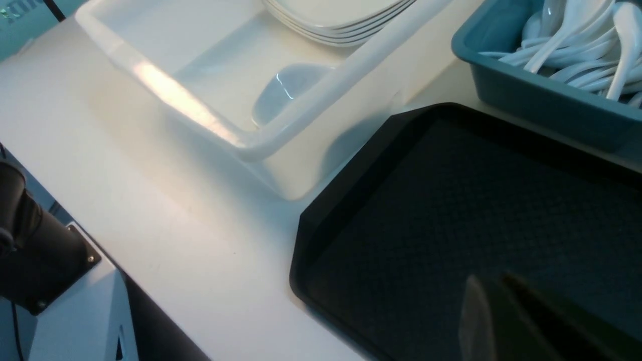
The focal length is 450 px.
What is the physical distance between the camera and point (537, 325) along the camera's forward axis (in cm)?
8.6

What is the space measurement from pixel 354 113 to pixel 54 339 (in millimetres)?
412

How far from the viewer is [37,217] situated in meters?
0.482

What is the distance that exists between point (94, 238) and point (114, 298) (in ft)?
0.287

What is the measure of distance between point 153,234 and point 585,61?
0.536 meters

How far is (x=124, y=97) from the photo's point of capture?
719 mm

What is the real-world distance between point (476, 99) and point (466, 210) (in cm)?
17.0

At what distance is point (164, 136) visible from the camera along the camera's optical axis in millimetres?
648

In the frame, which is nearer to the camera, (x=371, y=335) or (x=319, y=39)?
(x=371, y=335)

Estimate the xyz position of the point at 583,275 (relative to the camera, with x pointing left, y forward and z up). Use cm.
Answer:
(-23.3, 42.1, -7.9)

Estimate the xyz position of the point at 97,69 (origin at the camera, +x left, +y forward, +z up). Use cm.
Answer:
(39.6, 77.6, 20.3)

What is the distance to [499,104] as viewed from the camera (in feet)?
1.714

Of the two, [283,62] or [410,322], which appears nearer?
[410,322]

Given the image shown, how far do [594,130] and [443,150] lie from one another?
0.500ft

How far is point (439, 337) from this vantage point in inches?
16.22

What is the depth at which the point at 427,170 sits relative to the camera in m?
0.519

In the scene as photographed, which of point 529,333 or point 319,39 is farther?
point 319,39

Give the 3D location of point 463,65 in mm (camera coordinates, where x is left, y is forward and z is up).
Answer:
(-177, 611, 165)

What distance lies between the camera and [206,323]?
1.542ft

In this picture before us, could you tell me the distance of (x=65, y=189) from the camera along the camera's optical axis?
0.623m

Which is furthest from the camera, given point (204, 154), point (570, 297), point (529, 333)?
point (204, 154)

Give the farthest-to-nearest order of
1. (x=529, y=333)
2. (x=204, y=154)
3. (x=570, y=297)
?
(x=204, y=154), (x=570, y=297), (x=529, y=333)

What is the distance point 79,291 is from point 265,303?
23.0cm
